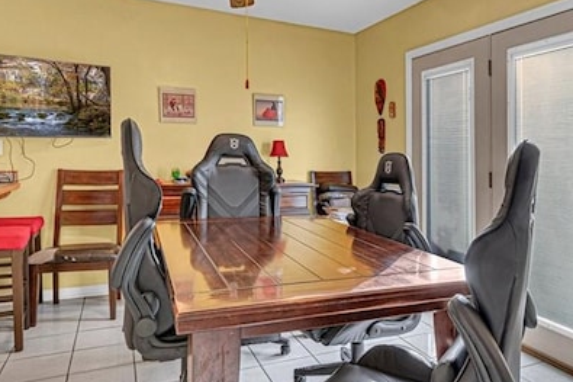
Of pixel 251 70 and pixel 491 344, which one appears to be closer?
pixel 491 344

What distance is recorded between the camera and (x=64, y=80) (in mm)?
4198

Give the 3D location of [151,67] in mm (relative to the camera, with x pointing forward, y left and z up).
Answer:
(4532, 1171, 1091)

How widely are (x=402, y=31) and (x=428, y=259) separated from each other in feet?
10.3

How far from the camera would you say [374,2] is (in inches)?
163

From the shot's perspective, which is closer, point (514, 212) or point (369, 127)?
point (514, 212)

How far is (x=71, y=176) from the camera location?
13.8 feet

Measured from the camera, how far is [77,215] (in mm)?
4178

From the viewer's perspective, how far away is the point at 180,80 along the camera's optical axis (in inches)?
182

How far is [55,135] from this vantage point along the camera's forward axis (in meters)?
4.20

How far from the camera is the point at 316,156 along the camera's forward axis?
5.13 meters

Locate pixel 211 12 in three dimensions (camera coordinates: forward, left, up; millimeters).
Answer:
(4723, 679, 1669)

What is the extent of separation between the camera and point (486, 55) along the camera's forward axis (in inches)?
125

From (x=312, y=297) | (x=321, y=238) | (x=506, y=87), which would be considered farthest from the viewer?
(x=506, y=87)

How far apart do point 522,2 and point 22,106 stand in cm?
377

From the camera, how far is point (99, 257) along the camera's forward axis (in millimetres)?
3646

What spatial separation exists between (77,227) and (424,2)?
3483 mm

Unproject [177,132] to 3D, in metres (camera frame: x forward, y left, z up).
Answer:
(4.61, 0.97, 0.53)

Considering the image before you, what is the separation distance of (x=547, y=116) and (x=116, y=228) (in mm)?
3543

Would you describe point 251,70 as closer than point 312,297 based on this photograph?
No

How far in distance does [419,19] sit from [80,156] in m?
3.09

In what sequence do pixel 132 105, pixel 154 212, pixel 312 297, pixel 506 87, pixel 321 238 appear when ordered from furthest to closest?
1. pixel 132 105
2. pixel 506 87
3. pixel 321 238
4. pixel 154 212
5. pixel 312 297

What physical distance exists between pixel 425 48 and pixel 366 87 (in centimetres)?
115
